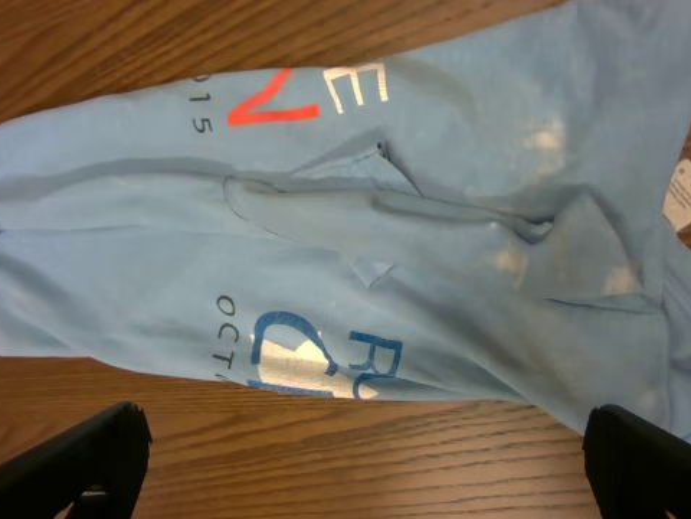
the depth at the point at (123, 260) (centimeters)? roughly 33 centimeters
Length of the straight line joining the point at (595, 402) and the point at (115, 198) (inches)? roughly 12 inches
